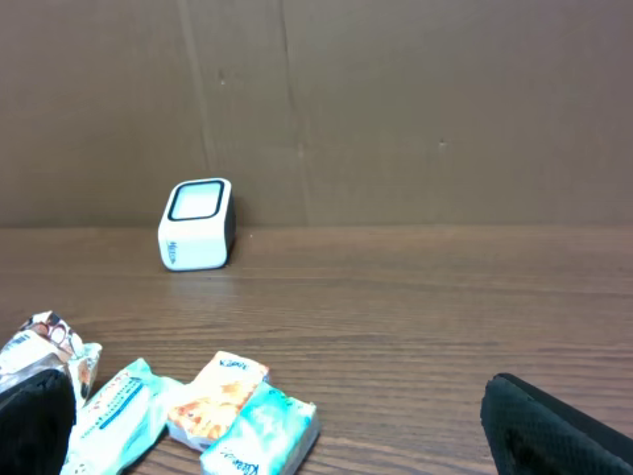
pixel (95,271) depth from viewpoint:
583 millimeters.
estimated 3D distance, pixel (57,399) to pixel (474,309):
408 millimeters.
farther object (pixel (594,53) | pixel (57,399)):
Pixel (594,53).
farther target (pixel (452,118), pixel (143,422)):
Pixel (452,118).
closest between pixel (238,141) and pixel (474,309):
Pixel (474,309).
